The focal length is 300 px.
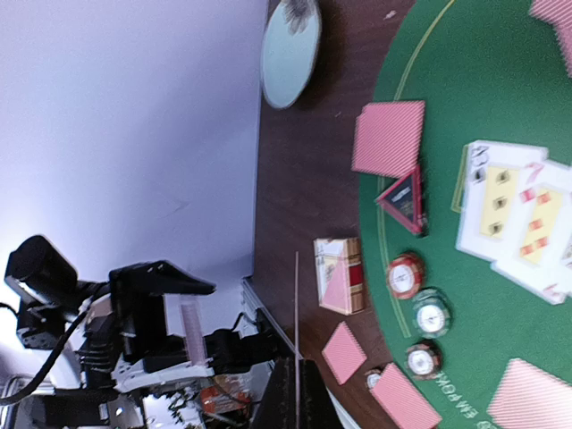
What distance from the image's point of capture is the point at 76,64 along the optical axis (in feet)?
1.480

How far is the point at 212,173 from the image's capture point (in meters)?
0.645

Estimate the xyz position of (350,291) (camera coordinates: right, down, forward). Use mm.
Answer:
(70, 93, 342)

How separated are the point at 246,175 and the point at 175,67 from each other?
0.286 meters

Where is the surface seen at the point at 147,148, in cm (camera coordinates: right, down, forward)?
(-29.6, -13.2, 57.3)

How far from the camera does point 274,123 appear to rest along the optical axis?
53.5 centimetres

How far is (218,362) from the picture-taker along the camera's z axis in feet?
1.640

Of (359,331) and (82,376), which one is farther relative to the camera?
(82,376)

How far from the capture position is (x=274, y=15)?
457mm

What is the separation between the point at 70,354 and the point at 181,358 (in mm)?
253

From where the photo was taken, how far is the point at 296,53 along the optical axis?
43.6 cm

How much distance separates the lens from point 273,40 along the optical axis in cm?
48.3

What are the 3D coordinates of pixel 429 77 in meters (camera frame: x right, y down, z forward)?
(0.124, -0.121, 0.234)

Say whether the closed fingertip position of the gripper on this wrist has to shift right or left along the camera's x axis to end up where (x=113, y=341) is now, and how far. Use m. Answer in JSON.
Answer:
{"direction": "left", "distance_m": 0.146}

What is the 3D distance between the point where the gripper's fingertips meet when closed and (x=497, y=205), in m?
0.192

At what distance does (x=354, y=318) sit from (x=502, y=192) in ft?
0.802

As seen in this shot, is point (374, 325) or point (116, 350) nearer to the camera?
point (116, 350)

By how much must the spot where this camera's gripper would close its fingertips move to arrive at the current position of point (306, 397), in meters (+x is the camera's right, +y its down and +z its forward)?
(0.002, -0.006, -0.023)

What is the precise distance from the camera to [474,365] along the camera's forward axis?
20.6 cm

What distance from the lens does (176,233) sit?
658mm

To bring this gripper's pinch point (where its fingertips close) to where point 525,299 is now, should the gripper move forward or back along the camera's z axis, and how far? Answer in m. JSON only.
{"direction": "forward", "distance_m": 0.076}

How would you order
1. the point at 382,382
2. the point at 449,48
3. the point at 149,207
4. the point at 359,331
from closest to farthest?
the point at 449,48 < the point at 382,382 < the point at 359,331 < the point at 149,207

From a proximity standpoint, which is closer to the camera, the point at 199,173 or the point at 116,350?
the point at 116,350

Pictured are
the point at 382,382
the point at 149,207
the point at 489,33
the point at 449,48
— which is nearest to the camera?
the point at 489,33

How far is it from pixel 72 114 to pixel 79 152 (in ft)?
0.262

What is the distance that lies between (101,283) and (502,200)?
38.5cm

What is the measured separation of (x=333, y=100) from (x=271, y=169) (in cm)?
22.4
